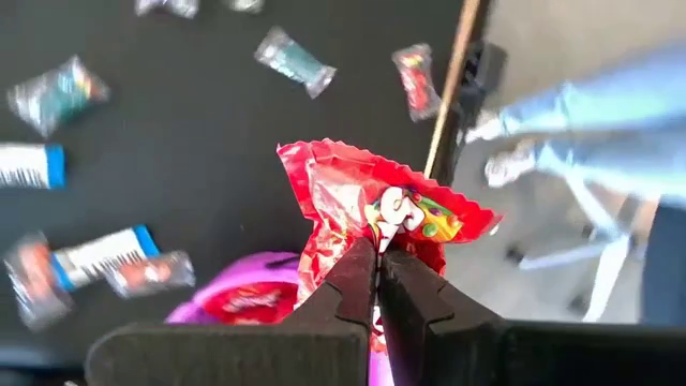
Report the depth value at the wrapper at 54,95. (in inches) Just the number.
12.7
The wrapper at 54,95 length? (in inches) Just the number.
3.0
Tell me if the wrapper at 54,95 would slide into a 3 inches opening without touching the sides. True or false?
True
